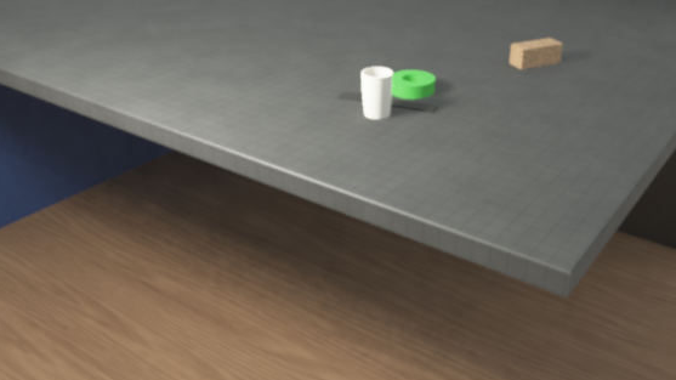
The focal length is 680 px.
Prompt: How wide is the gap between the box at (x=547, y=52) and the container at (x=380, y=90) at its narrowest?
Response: 26.8 centimeters

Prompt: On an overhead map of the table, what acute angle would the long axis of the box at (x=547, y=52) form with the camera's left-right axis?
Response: 22 degrees

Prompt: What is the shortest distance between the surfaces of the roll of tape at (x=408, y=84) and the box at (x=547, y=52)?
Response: 16.6 centimeters

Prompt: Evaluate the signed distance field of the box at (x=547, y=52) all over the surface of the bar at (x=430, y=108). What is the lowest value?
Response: 21.3 centimeters

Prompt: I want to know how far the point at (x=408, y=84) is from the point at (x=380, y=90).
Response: 9.2 centimeters

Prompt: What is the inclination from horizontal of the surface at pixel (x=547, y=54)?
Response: 90 degrees

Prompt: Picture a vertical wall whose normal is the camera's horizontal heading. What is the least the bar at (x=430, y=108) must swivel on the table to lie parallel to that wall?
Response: 26 degrees

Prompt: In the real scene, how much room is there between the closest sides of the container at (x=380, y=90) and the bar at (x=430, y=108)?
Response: 1.3 centimeters

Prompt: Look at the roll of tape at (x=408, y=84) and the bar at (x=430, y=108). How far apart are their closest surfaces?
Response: 1.7 centimeters

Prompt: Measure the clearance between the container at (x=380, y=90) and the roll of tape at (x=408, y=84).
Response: 4.9 centimeters

